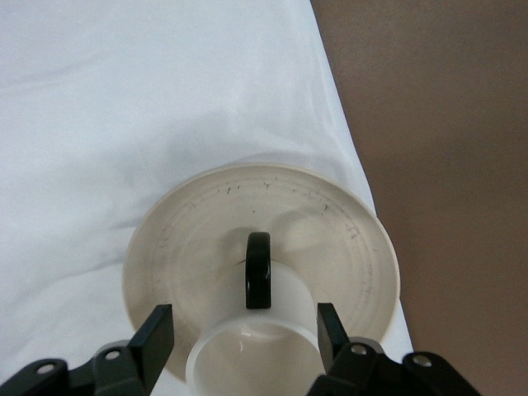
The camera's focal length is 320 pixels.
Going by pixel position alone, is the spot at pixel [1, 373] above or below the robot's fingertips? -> In the camera image, the spot at pixel [1, 373] is below the robot's fingertips.
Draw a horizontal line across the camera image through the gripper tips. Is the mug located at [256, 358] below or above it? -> In the camera image, the mug located at [256, 358] is below the gripper tips.
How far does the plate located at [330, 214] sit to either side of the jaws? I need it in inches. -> Close to 2.5 in right.
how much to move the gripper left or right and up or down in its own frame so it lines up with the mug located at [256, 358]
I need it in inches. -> It's 0.1 in right and 3.8 in down in the gripper's frame.
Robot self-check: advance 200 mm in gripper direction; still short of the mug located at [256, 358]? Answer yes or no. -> No
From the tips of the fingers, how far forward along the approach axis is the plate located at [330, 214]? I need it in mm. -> Still 99 mm.
